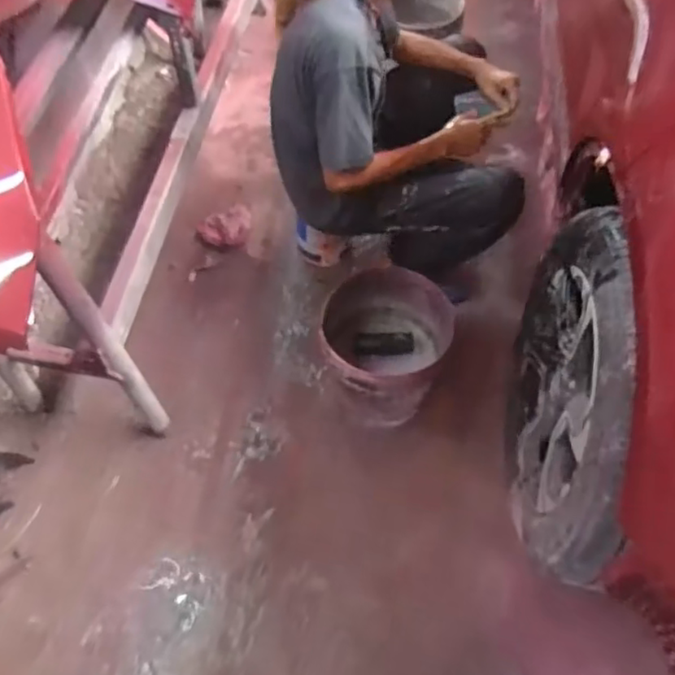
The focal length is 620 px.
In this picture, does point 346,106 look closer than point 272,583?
Yes

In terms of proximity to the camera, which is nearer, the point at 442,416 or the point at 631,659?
the point at 631,659

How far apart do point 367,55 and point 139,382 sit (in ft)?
2.66

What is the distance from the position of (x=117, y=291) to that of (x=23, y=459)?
1.616 feet

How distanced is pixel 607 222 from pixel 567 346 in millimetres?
251

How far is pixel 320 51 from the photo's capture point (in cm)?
115.6

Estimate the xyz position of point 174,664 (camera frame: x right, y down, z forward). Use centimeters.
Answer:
(-33.2, 66.7, 126.5)

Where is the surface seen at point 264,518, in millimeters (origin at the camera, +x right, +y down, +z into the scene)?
(-170, 422, 1448)

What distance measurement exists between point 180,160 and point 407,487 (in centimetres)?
96.9

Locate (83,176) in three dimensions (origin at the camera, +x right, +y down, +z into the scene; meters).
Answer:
(-0.761, -0.483, 1.857)

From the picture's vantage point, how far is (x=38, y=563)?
4.453ft

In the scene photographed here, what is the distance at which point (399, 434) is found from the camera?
1.51 meters

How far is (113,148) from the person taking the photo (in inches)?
80.33

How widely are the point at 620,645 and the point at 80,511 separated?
3.946 ft

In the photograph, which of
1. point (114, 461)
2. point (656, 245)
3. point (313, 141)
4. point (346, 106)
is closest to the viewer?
point (656, 245)

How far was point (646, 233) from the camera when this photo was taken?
81.4 cm

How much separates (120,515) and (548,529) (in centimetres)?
92.8

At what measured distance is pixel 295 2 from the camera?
3.897 feet

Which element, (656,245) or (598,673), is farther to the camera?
(598,673)

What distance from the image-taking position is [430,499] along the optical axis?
148.3 centimetres

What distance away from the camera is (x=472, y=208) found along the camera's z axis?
1.36m

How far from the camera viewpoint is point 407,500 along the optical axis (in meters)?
1.46

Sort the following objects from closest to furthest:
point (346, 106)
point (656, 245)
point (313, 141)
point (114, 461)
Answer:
point (656, 245) < point (346, 106) < point (313, 141) < point (114, 461)
